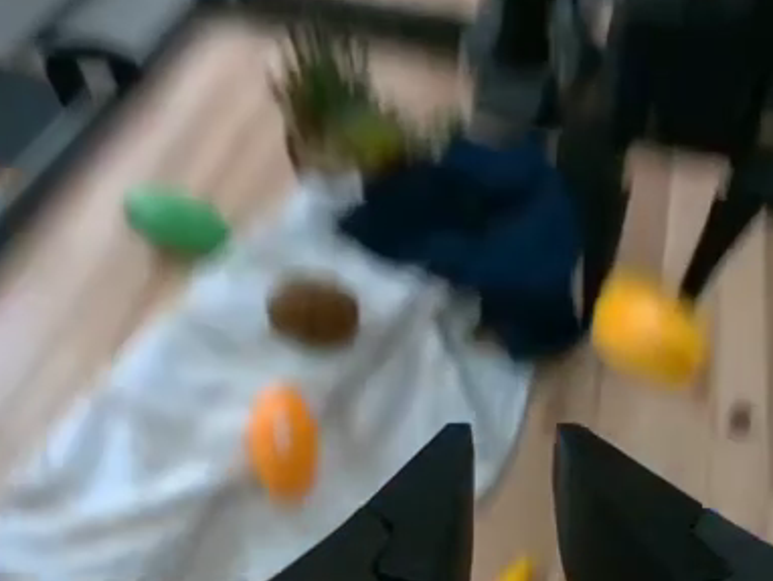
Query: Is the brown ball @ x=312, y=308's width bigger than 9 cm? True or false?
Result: False.
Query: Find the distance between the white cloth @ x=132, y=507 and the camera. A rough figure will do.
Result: Roughly 40 cm.
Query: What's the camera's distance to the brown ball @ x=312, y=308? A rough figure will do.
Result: It's 47 cm away.
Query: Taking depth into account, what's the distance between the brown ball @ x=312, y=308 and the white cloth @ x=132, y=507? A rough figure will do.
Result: Looks like 17 cm.
